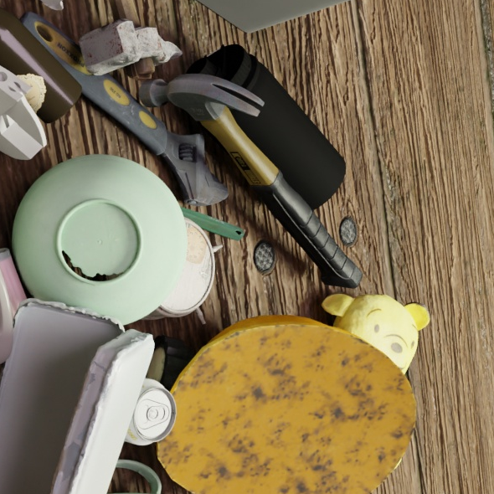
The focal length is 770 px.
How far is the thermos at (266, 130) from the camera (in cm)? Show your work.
Edges: (212, 53), (337, 191)
Physical span parallel to the image plane ≈ 19.0 cm
Apparent span = √((337 - 212)² + (191 - 53)²) = 186 px
Distance from the camera = focal length × physical span / apparent span = 770 × 19.0 / 186 = 78.7 cm
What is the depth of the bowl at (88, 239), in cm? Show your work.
Edges: (11, 239), (187, 239)
Physical span parallel to the image plane ≈ 14.4 cm
Apparent span = 187 - 11 = 176 px
Distance from the camera = focal length × physical span / apparent span = 770 × 14.4 / 176 = 63.0 cm
